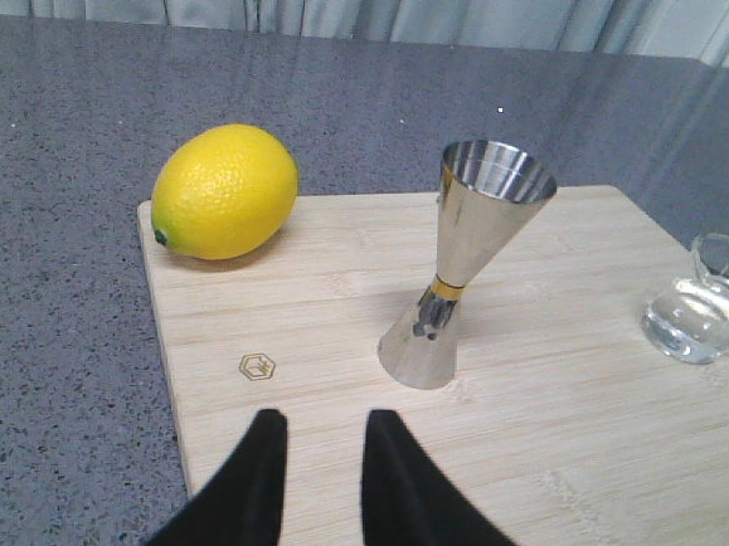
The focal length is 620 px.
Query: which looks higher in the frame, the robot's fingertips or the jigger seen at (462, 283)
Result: The jigger seen at (462, 283).
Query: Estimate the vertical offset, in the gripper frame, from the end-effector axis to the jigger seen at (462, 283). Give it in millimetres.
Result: 28 mm down.
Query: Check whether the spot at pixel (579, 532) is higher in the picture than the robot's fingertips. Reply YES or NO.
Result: NO.
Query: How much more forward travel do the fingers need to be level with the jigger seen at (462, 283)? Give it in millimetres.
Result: Roughly 160 mm.
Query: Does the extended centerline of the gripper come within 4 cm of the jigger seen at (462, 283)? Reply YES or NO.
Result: NO
